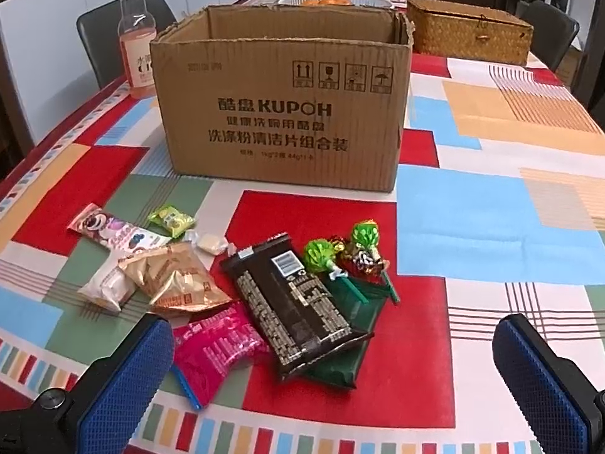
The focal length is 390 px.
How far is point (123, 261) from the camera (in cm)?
26.4
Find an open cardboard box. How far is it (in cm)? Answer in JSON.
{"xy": [284, 106], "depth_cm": 32.4}
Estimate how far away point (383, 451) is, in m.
0.192
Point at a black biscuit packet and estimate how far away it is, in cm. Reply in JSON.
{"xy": [293, 309], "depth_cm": 24.6}
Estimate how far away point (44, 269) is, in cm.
28.5
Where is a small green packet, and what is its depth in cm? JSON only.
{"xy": [169, 219], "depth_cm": 32.4}
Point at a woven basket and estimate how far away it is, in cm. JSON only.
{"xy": [465, 29], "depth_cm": 67.9}
